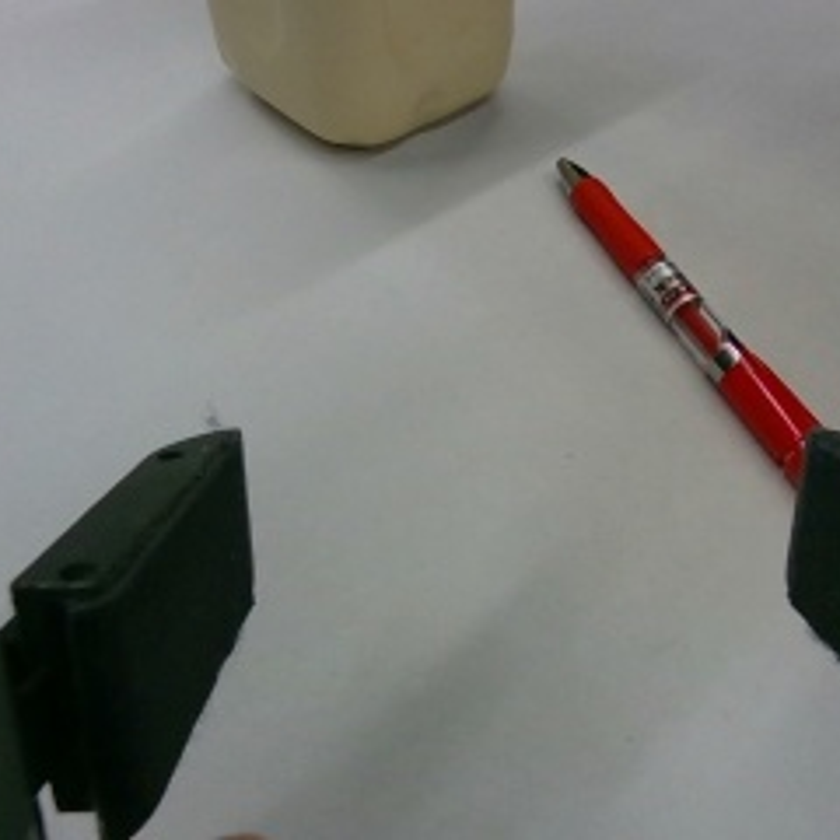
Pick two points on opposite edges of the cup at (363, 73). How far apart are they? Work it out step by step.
Actual span ≈ 9.3 cm
Edge pixels: (232, 73), (505, 73)
Apparent span = 505 - 232 = 273 px
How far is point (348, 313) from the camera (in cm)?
21.2
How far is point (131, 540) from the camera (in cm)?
7.1
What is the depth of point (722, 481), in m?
0.19
